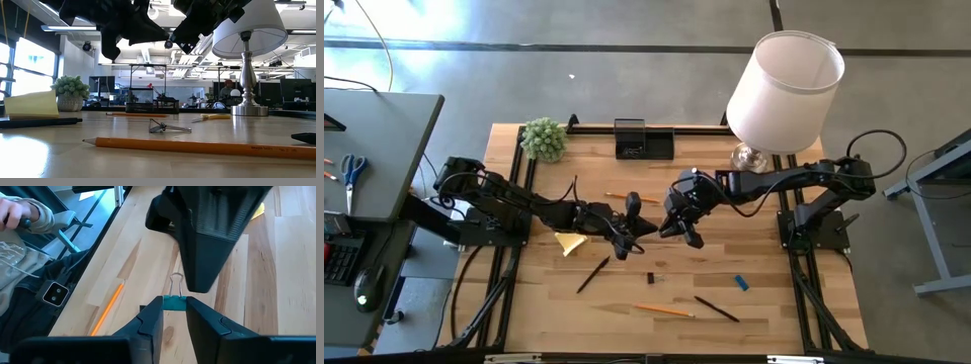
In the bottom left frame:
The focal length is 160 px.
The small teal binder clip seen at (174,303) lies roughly 3 millimetres from the fingertips.
